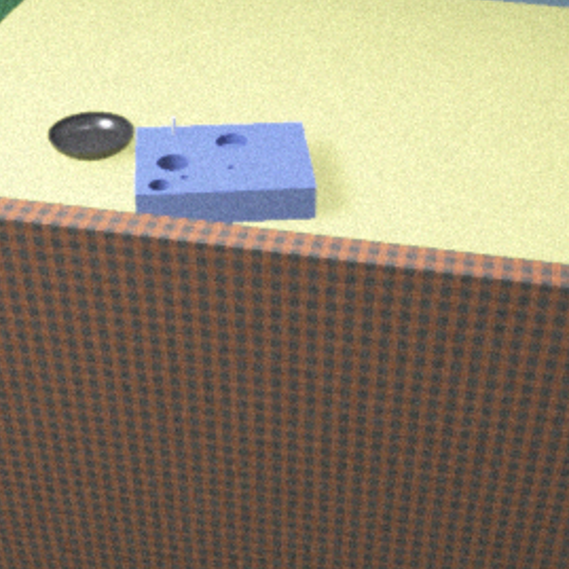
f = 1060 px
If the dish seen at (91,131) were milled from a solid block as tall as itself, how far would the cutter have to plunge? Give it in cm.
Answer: 1.6
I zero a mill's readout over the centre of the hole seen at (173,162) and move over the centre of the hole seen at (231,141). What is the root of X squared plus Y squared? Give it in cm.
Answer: 7.5
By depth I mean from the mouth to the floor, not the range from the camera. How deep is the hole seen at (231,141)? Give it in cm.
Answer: 1.3
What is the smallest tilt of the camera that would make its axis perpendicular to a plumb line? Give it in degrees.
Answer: 37
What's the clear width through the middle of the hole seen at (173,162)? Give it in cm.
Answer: 3.5
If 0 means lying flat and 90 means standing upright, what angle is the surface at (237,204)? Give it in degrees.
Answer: 90
